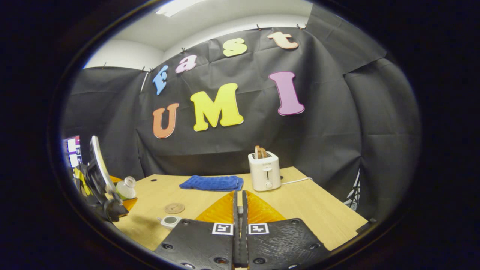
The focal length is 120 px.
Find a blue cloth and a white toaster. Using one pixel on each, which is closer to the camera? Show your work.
Blue cloth: pixel (202, 183), depth ~ 59.6 cm
White toaster: pixel (264, 166), depth ~ 44.9 cm
Compare the depths: 44.9 < 59.6
Closer: white toaster
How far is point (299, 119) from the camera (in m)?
0.594
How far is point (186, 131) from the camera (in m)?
0.792
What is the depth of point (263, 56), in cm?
67.1
